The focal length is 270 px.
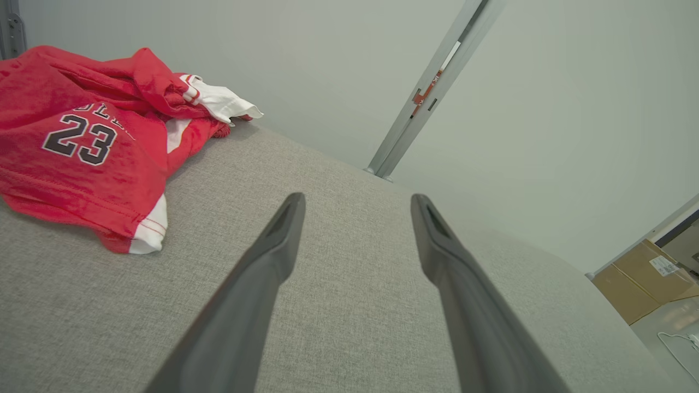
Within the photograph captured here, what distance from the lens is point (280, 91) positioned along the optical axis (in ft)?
2.263

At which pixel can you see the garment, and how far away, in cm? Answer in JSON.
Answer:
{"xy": [82, 137], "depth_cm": 18.5}

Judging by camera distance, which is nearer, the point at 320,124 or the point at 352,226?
the point at 352,226

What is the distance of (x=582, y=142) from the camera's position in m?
0.738

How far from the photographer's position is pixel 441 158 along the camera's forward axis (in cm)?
77.9

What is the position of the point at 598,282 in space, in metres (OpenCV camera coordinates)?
(1.005, 0.385, 1.027)

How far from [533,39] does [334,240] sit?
26.86 inches

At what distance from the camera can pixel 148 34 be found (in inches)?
24.56

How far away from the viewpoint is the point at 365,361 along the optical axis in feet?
0.691

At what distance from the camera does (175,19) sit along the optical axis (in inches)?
23.93

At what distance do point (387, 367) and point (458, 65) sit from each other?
66.3 centimetres

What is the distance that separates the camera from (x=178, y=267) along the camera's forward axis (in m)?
0.202

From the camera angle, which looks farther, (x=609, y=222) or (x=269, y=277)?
(x=609, y=222)

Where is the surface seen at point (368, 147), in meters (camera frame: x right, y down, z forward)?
(0.058, -0.116, 0.767)

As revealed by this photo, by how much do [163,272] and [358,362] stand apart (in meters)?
0.164

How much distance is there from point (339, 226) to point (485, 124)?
0.599 m

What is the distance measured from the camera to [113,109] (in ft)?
0.818

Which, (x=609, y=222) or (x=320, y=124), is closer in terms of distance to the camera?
(x=320, y=124)
